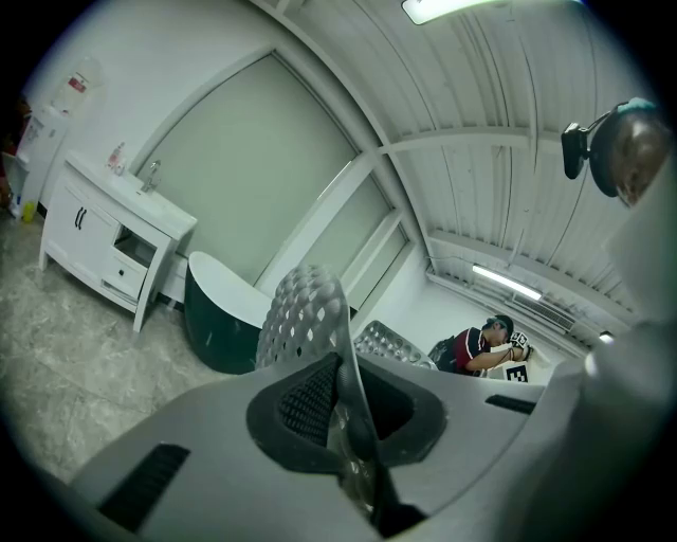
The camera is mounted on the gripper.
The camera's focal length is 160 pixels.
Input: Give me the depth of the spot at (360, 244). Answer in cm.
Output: 226.5 cm
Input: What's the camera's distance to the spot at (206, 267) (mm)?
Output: 1031 mm
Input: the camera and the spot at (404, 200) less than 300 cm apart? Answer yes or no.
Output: yes
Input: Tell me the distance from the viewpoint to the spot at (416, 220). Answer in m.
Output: 2.555 m
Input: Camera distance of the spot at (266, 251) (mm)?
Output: 1565 mm
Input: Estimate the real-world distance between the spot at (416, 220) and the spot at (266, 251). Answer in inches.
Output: 95.8 in
